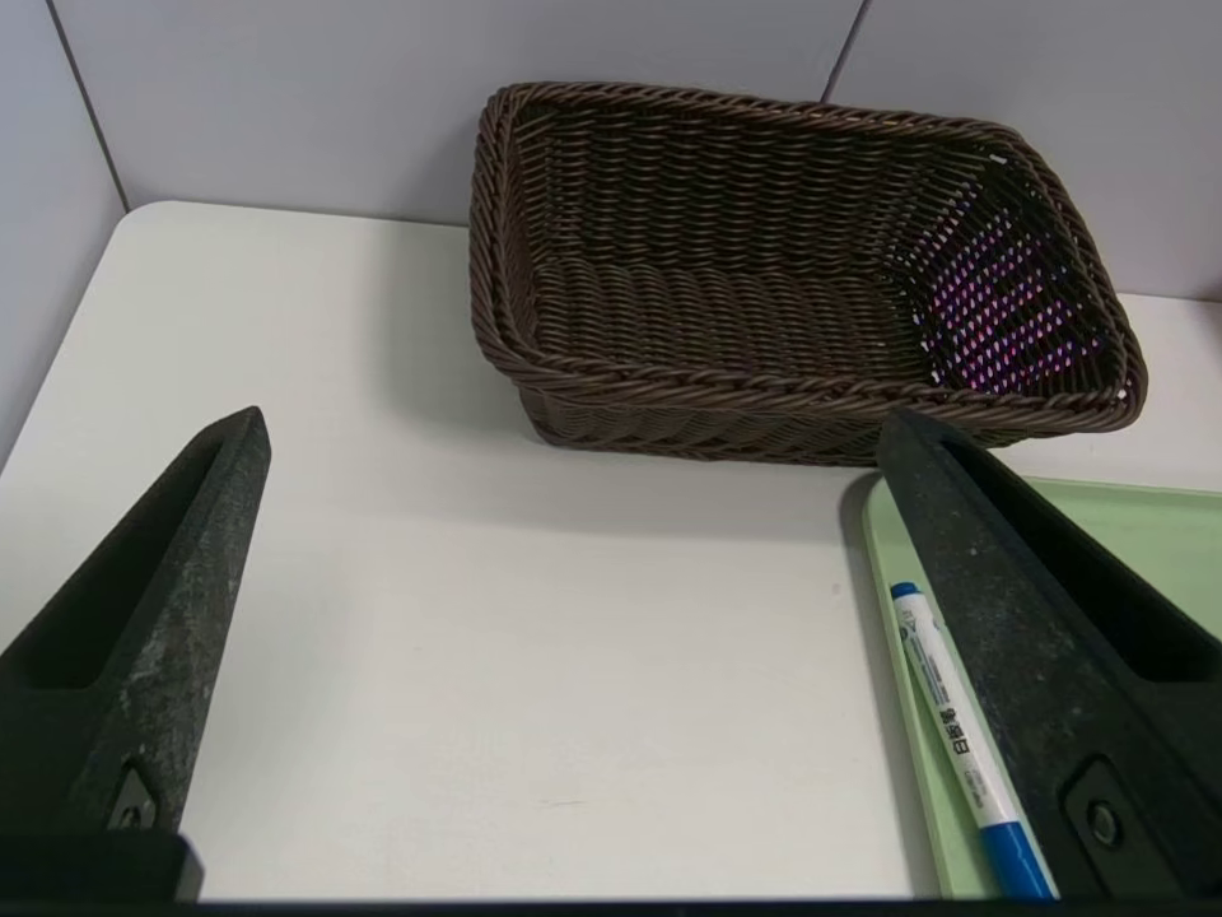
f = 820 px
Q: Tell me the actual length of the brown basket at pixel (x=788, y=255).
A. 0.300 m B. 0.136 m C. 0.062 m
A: A. 0.300 m
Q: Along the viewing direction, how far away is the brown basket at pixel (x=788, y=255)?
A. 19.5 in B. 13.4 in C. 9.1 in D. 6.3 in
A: A. 19.5 in
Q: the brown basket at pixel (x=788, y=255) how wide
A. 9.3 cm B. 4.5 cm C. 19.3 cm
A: C. 19.3 cm
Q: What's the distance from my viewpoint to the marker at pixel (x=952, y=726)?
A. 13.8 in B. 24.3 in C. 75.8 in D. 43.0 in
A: A. 13.8 in
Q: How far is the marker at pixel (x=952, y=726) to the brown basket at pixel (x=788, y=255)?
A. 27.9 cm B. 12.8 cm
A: A. 27.9 cm
